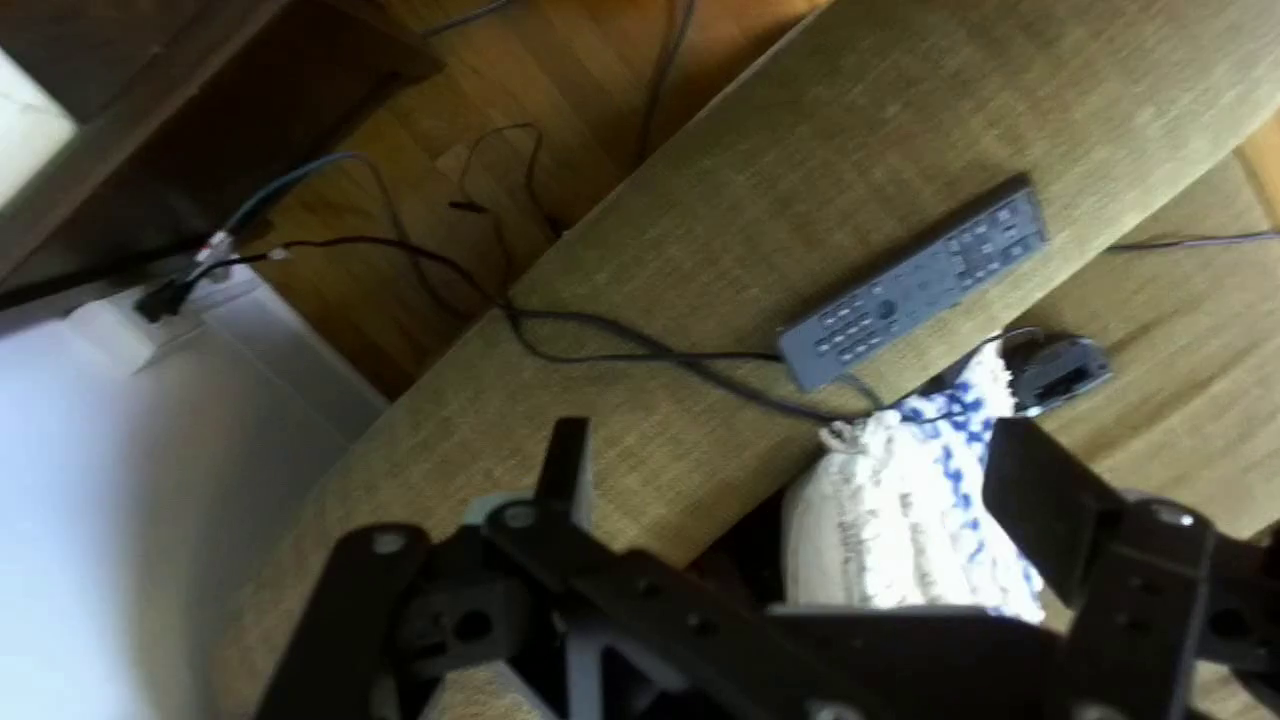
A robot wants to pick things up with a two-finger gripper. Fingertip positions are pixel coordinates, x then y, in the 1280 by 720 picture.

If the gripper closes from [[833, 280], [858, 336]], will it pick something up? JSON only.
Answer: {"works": false, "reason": "too_narrow"}

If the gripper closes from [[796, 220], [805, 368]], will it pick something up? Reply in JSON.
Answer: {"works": false, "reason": "finger_hits_object"}

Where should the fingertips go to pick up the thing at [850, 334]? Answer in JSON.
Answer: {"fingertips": [[889, 201], [899, 350]]}

